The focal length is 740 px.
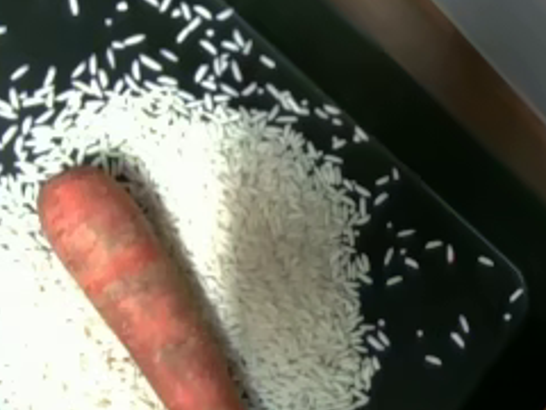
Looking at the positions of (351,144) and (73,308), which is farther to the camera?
(351,144)

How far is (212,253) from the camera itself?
25.7 centimetres

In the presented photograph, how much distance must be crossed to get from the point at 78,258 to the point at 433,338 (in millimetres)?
123

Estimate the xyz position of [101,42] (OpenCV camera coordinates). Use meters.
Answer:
(-0.054, -0.052, 0.264)

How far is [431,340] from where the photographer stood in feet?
0.863

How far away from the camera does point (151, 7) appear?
268 mm

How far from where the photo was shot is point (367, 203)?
0.267 meters

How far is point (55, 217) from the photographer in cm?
23.2

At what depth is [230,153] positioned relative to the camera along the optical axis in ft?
0.863

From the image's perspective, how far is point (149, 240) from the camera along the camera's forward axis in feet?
0.771

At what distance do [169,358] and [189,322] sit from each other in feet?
0.041

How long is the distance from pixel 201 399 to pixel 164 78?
107 mm

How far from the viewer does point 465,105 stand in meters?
0.280

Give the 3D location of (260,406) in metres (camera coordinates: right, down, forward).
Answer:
(-0.004, 0.068, 0.251)

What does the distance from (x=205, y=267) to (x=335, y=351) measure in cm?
5.3

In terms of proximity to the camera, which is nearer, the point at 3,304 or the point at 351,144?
the point at 3,304

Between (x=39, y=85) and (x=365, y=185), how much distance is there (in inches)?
4.33

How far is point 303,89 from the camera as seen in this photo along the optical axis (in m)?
0.270

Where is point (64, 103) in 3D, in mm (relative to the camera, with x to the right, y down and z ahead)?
(-64, -31, 260)

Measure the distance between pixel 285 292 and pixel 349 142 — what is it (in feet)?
0.192
